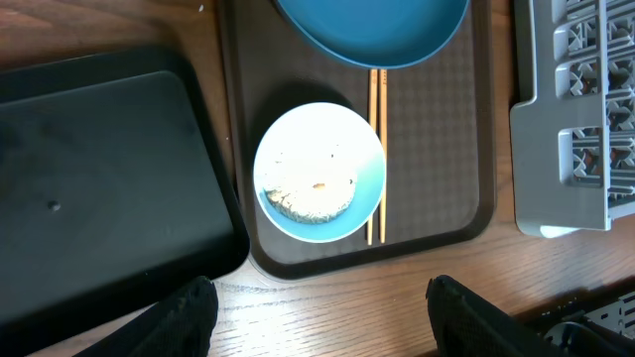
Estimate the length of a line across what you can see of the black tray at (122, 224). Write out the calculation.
Physical span ≈ 19.6 cm
Opposite edges: (52, 63), (129, 311)
Apparent span = √((129 − 52)² + (311 − 63)²) = 260 px
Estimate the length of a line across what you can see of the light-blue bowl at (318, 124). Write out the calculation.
Physical span ≈ 12.2 cm
Opposite edges: (319, 103), (319, 242)
Apparent span = 242 − 103 = 139 px
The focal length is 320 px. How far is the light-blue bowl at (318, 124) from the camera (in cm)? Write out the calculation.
Distance = focal length × physical span / apparent span = 320 × 12.2 / 139 = 28.1 cm
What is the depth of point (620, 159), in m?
0.45
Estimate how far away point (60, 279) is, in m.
0.26
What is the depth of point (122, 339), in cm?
5.9
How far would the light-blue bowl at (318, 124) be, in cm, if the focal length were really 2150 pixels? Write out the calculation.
Distance = focal length × physical span / apparent span = 2150 × 12.2 / 139 = 188.7 cm
